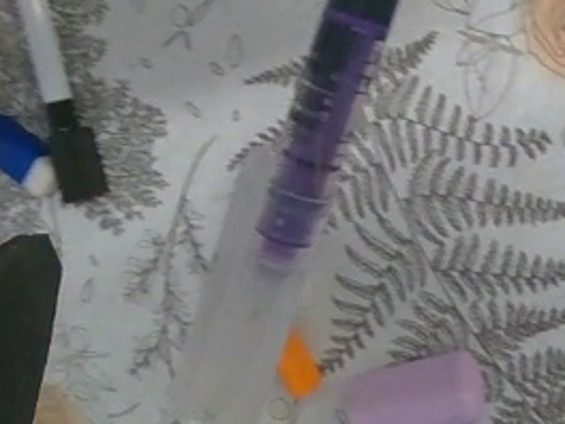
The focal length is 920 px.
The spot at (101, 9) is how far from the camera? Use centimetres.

29.8

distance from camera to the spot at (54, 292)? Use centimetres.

15.4

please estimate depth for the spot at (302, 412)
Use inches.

12.1

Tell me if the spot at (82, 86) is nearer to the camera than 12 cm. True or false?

False

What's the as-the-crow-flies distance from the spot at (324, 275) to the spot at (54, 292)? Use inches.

5.9

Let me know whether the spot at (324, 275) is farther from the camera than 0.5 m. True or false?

False

